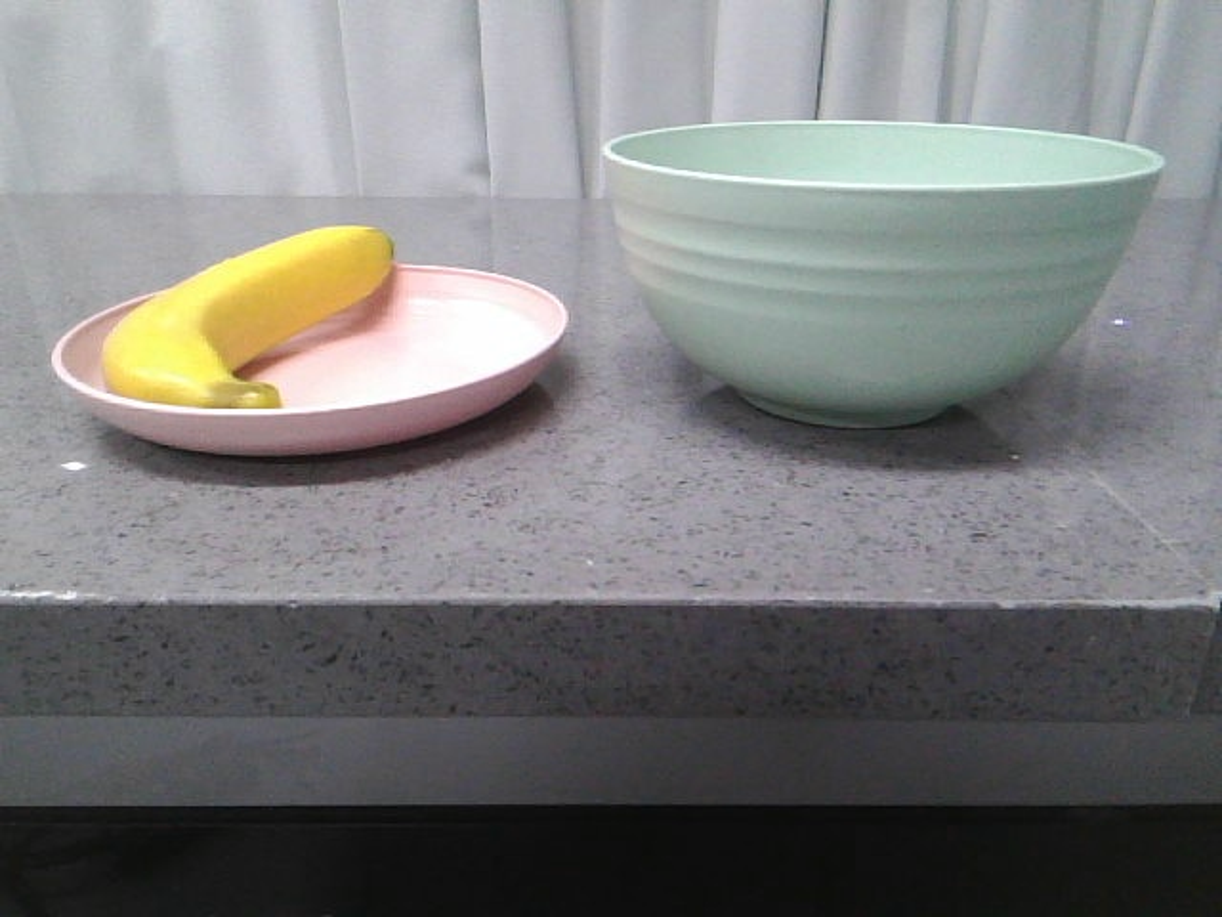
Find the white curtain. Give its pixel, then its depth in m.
(98, 96), 0.805 m
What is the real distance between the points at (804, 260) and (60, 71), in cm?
78.4
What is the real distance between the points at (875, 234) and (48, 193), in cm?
83.1
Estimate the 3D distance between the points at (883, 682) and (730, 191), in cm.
15.0
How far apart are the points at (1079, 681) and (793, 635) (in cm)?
8.1
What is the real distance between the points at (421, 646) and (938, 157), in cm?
32.8
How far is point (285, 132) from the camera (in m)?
0.836
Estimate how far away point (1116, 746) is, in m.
0.294
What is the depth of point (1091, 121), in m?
0.835
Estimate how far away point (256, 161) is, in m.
0.836
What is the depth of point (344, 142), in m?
0.824
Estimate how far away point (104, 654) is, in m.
0.257
